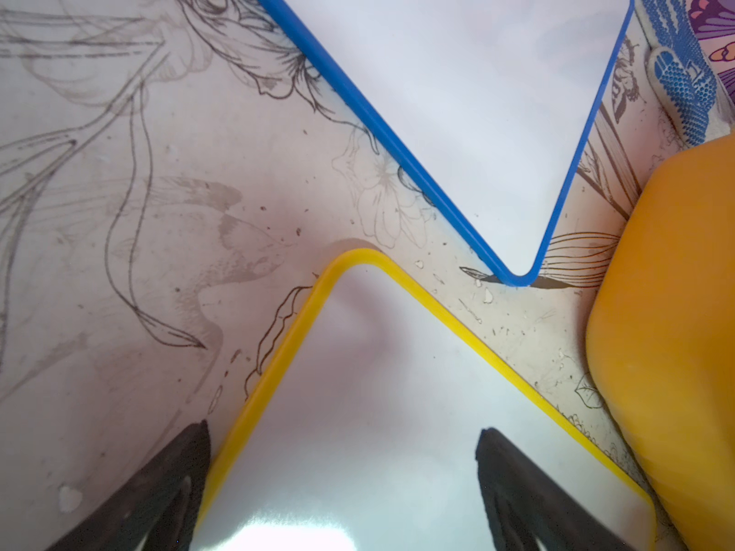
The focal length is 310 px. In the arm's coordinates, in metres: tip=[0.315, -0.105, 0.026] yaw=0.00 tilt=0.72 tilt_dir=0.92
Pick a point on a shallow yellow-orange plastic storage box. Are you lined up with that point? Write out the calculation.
Shallow yellow-orange plastic storage box: pixel (694, 329)
Spot straight below the gripper: (320, 423)
Error right in the picture ≈ 0.166 m
Error up in the picture ≈ 0.028 m
Picture right, in the arm's axes = (cos(yaw), sin(yaw)) = (cos(0.00), sin(0.00)) = (1.000, 0.000)
Picture up, in the arm's axes = (-sin(yaw), cos(yaw)) = (0.000, 1.000)
Move = error right × picture right + error up × picture up = 0.166 × (1.000, 0.000) + 0.028 × (0.000, 1.000) = (0.166, 0.028) m
Target = tip + move = (0.315, -0.105) + (0.166, 0.028) = (0.481, -0.077) m
Length of the move = √(0.166² + 0.028²) = 0.168 m
Lined up (within 0.02 m)? 0.168 ≥ 0.02, so no
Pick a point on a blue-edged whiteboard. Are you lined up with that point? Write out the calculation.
Blue-edged whiteboard: pixel (474, 83)
Spot straight below the gripper: (320, 423)
Error right in the picture ≈ 0.083 m
Error up in the picture ≈ 0.144 m
Picture right, in the arm's axes = (cos(yaw), sin(yaw)) = (cos(0.00), sin(0.00)) = (1.000, 0.000)
Picture up, in the arm's axes = (-sin(yaw), cos(yaw)) = (0.000, 1.000)
Move = error right × picture right + error up × picture up = 0.083 × (1.000, 0.000) + 0.144 × (0.000, 1.000) = (0.083, 0.144) m
Target = tip + move = (0.315, -0.105) + (0.083, 0.144) = (0.398, 0.039) m
Length of the move = √(0.083² + 0.144²) = 0.166 m
Lined up (within 0.02 m)? 0.166 ≥ 0.02, so no
